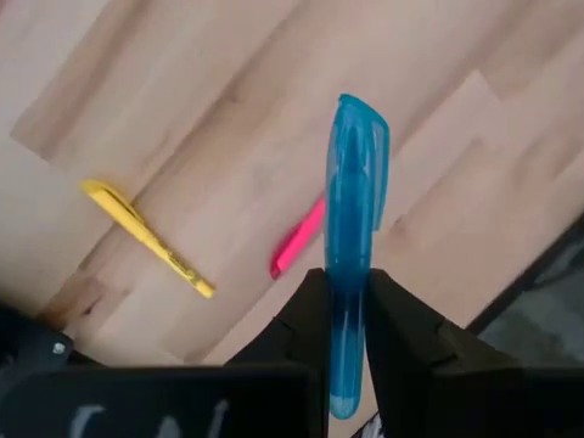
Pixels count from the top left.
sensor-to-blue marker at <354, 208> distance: 10.0 centimetres
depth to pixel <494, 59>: 32.4 centimetres
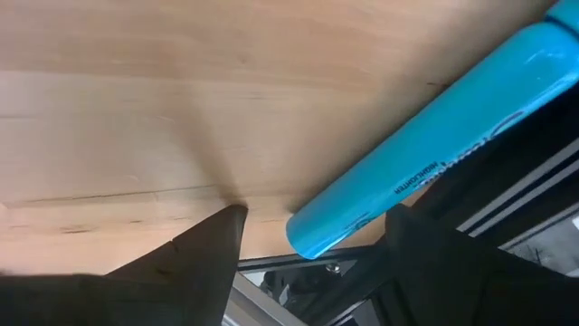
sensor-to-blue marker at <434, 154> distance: 8.3 centimetres
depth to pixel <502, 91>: 7.2 centimetres
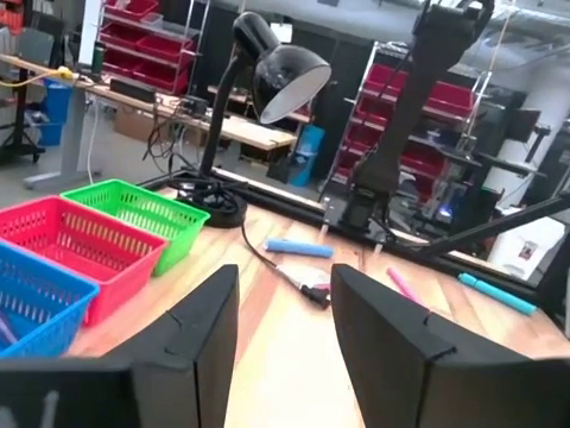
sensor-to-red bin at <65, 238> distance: 42.0 centimetres
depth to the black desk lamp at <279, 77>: 53.5 centimetres
